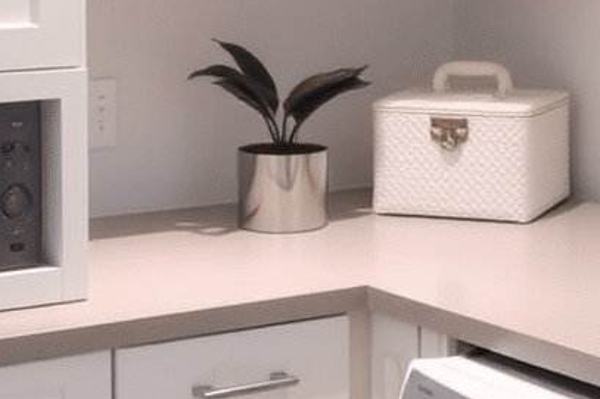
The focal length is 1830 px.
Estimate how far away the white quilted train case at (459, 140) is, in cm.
294.1
